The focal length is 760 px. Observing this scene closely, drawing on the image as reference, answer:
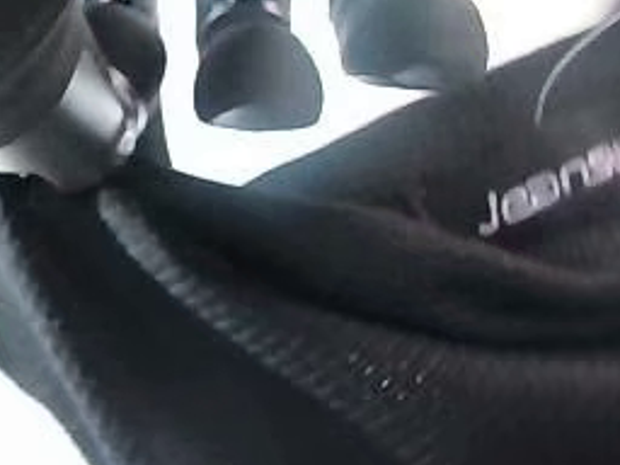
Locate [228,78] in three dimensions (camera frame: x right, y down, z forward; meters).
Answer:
(-0.014, -0.027, 0.132)

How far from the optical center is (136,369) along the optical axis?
0.095 meters

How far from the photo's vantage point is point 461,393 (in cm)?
10.6

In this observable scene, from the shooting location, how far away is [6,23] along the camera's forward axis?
0.219ft

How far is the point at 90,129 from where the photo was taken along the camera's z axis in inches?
3.69

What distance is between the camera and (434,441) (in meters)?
0.103

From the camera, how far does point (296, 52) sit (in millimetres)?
141

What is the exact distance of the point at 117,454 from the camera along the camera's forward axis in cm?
9.0

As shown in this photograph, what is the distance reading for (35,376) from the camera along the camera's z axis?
0.100 m

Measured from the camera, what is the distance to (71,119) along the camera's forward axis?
3.55 inches
